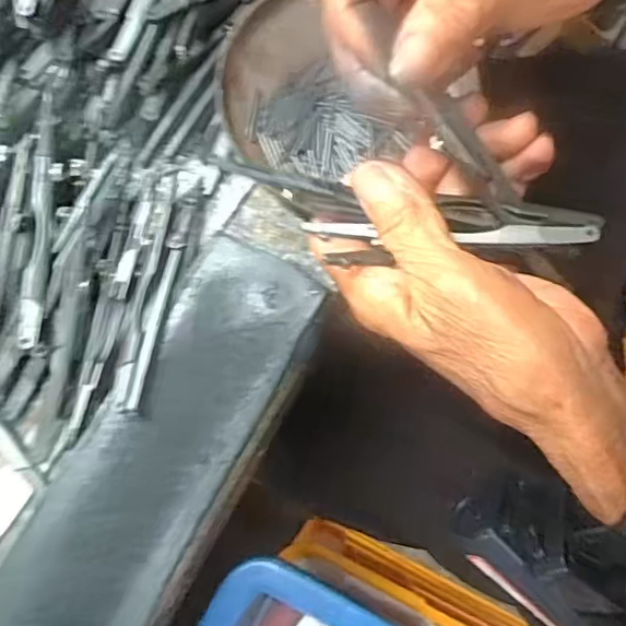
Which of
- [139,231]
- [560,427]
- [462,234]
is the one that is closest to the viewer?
[560,427]

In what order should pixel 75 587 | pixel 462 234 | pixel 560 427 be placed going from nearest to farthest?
pixel 560 427 → pixel 462 234 → pixel 75 587

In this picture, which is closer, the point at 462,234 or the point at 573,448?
the point at 573,448

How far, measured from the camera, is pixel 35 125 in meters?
0.295

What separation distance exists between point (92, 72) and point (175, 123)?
0.158 feet

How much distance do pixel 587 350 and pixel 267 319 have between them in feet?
0.428

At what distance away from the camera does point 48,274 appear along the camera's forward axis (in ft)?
0.898

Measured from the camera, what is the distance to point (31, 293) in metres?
0.269

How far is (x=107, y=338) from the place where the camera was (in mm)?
274

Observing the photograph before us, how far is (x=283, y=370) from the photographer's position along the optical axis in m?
0.266

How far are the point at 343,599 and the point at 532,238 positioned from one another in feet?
0.606

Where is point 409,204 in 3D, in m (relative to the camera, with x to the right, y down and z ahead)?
(0.032, -0.036, 0.208)

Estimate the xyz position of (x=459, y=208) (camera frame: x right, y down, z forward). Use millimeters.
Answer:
(54, -38, 226)

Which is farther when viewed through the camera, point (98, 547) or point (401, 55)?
point (98, 547)

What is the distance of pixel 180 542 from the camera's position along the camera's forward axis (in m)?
0.254

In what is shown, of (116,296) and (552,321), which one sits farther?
(116,296)

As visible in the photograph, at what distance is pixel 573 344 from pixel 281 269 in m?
0.131

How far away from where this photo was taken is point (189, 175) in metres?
0.304

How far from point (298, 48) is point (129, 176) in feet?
0.325

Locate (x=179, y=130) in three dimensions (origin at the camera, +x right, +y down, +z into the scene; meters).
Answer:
(-0.060, -0.083, 0.296)

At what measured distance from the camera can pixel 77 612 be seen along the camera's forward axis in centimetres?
25.0

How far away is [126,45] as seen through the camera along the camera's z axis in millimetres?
280

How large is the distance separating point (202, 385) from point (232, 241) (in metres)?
0.063
